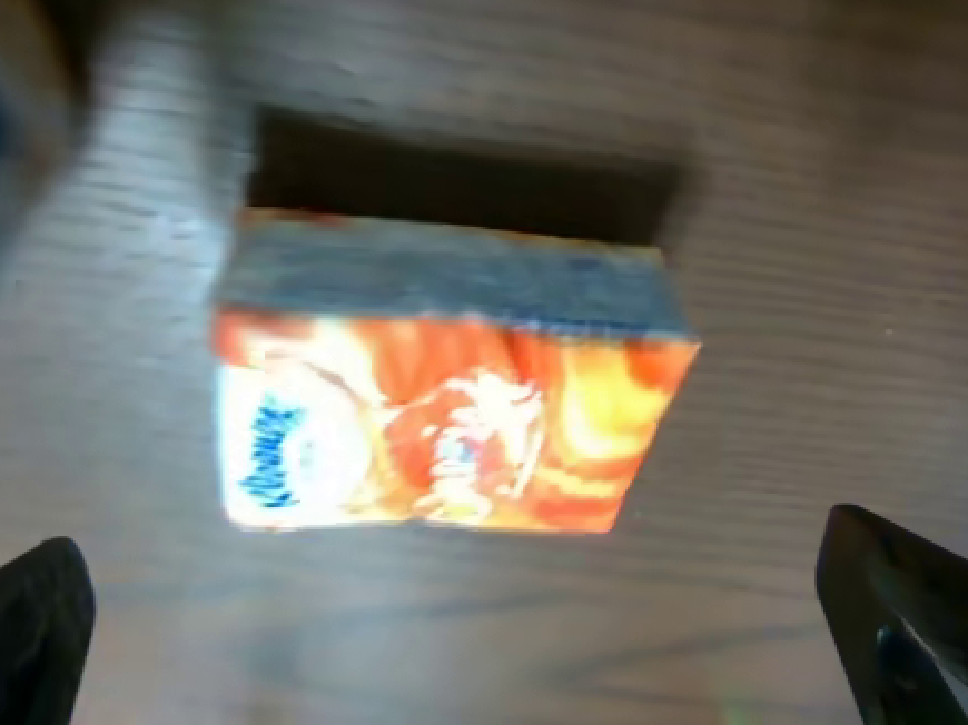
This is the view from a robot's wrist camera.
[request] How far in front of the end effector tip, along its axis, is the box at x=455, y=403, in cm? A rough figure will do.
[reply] 2
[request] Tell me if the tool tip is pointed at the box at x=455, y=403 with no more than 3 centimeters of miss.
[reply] Yes.
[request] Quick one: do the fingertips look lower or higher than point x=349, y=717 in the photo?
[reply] Higher.
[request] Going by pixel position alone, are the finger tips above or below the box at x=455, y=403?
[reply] Below.
